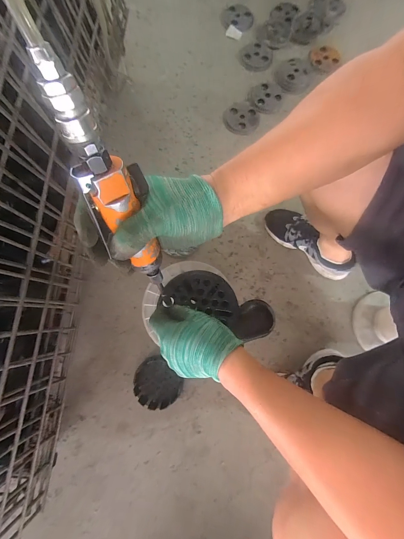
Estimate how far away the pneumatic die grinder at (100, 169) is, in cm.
21.8
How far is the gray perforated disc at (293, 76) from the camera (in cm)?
83.8
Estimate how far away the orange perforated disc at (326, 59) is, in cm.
86.7
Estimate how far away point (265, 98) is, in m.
0.827
